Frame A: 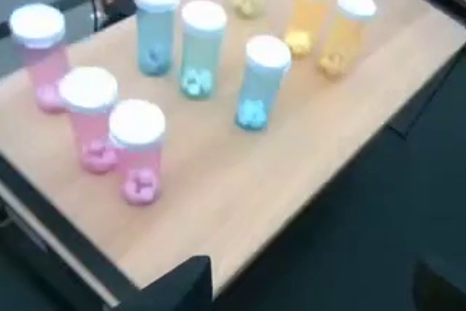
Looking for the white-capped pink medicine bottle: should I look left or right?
left
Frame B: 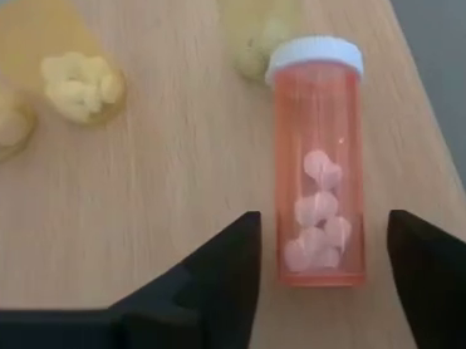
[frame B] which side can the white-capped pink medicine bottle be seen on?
right
